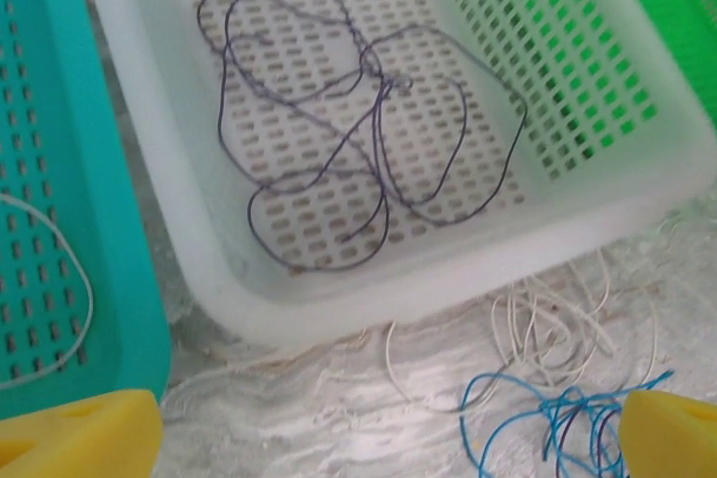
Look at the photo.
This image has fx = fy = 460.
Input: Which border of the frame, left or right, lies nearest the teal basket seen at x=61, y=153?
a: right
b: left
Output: b: left
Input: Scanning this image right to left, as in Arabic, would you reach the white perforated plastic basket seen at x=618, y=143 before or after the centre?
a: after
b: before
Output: b: before
